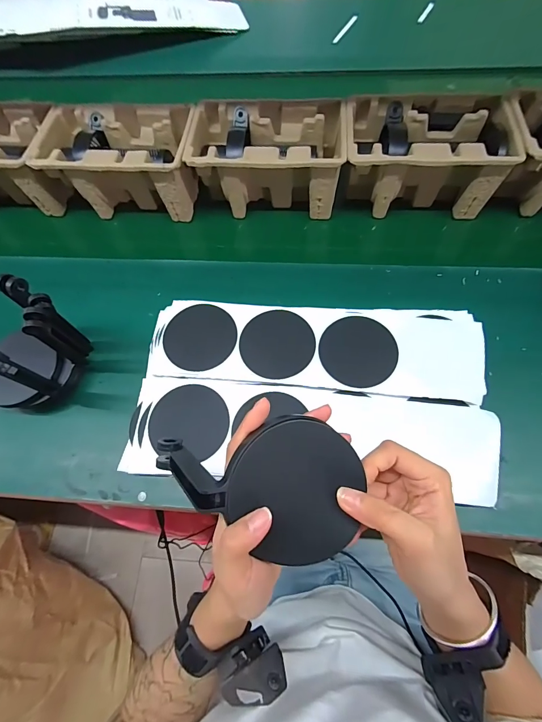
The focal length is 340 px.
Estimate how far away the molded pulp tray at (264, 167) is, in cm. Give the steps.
Edge pixels: (183, 159), (346, 159)
Physical size ~ 25.6 cm
Size in pixels = 346 - 183 = 163 px
Distance from the camera = focal length * physical size / size in pixels = 340 * 25.6 / 163 = 53.4 cm
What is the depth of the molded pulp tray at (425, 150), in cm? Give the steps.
Edge pixels: (347, 156), (526, 156)
Physical size ~ 27.4 cm
Size in pixels = 526 - 347 = 179 px
Distance from the camera = focal length * physical size / size in pixels = 340 * 27.4 / 179 = 52.0 cm
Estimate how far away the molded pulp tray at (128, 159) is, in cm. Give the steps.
Edge pixels: (27, 162), (184, 164)
Physical size ~ 25.3 cm
Size in pixels = sqrt((184 - 27)**2 + (164 - 162)**2) = 157 px
Distance from the camera = focal length * physical size / size in pixels = 340 * 25.3 / 157 = 54.8 cm
